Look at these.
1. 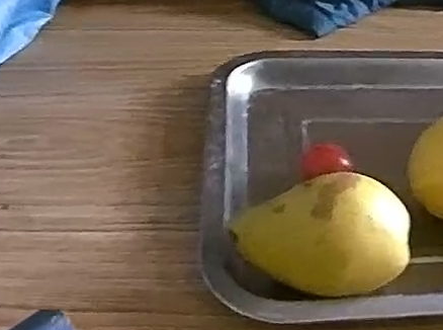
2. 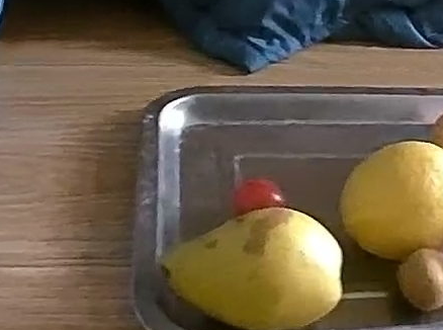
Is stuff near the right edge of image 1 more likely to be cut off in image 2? no
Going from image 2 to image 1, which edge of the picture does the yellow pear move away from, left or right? left
